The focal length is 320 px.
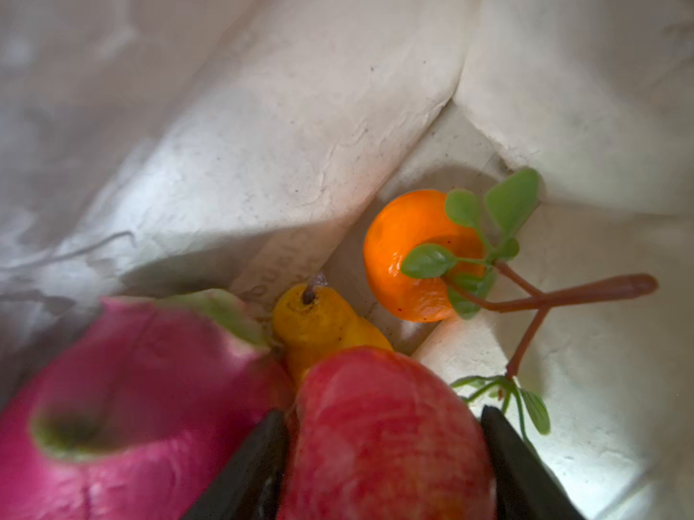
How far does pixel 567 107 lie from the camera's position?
93 millimetres

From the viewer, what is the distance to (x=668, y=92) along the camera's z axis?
0.068 m

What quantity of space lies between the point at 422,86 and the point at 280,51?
0.064 metres

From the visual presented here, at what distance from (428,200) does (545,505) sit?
0.348 ft

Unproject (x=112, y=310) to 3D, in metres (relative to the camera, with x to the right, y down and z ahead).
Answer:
(-0.065, 0.013, 0.099)

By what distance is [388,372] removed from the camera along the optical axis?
7.9 cm

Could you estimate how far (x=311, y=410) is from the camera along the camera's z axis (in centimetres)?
7.7

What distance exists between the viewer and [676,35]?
59 mm

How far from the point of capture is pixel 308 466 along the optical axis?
69mm

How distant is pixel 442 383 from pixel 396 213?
77mm

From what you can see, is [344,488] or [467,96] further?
[467,96]

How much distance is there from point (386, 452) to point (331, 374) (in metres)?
0.022

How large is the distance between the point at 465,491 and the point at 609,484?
91mm

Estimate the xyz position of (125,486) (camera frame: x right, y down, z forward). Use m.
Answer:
(-0.051, 0.049, 0.084)

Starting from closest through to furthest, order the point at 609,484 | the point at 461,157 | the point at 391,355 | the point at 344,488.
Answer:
the point at 344,488, the point at 391,355, the point at 609,484, the point at 461,157

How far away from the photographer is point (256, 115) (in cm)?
8.6

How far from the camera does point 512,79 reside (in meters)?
0.103

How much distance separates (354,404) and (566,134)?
0.106m

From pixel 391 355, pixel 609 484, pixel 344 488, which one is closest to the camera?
pixel 344 488

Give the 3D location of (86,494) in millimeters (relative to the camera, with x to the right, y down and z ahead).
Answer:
(-59, 50, 83)

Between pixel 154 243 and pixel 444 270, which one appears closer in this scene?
pixel 154 243

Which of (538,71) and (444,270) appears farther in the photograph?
(444,270)

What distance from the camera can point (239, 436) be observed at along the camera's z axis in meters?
0.095
